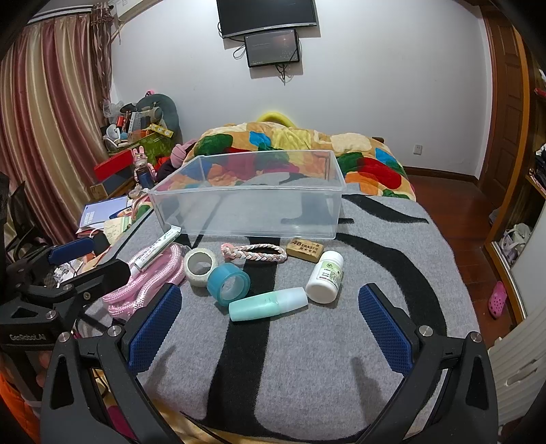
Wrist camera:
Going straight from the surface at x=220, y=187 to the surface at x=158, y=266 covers 4.6 inches.
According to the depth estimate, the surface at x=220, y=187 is 9.4 inches from the camera.
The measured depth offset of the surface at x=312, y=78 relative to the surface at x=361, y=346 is 46.0 inches.
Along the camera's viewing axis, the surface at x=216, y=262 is 8.2 inches out.
